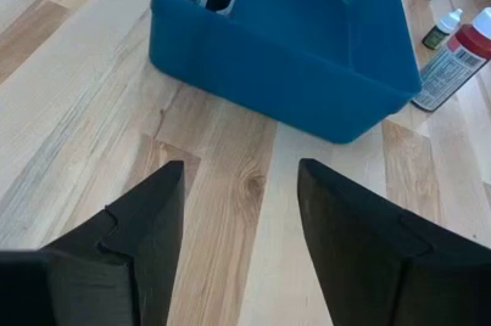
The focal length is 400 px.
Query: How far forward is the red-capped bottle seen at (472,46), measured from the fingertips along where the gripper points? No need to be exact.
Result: The red-capped bottle seen at (472,46): 217mm.
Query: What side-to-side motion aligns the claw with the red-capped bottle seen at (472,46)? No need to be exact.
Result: My estimate is 201mm right.
